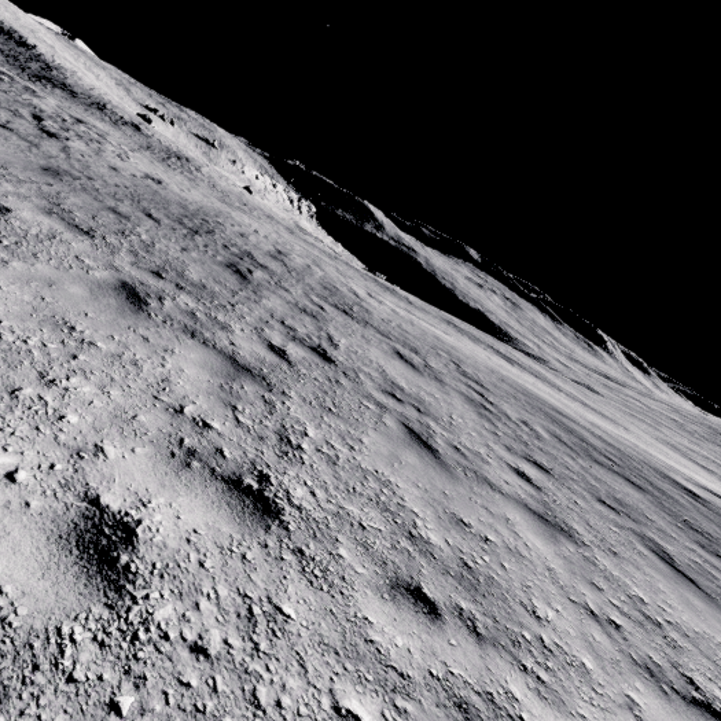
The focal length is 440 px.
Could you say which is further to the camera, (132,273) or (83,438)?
(132,273)

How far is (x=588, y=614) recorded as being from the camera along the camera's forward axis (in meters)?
4.00

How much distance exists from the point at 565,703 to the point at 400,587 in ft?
4.06

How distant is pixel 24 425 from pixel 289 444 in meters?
1.98

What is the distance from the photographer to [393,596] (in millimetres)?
2975

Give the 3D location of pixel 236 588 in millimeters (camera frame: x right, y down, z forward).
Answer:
(-654, 1213, 2404)

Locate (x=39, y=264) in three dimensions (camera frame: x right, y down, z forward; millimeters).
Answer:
(-3531, -1067, 4916)

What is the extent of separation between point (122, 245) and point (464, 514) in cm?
652

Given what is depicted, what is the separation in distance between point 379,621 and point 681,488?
43.2 ft

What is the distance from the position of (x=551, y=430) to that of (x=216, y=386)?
29.1 ft

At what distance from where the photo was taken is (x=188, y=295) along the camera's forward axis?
21.4 feet

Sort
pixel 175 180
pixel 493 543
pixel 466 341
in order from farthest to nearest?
pixel 466 341, pixel 175 180, pixel 493 543

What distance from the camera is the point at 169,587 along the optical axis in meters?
2.21

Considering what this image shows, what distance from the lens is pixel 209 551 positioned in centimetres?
254

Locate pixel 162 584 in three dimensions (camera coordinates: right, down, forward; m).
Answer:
(-0.96, 1.09, 2.21)

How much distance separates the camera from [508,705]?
261 centimetres

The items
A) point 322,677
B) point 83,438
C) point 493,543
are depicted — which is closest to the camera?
point 322,677

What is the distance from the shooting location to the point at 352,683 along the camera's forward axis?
223cm

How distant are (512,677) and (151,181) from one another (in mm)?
15746

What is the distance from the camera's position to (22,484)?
233 cm

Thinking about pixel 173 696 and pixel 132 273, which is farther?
pixel 132 273

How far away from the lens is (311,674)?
7.08 ft

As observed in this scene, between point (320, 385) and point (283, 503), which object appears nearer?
point (283, 503)
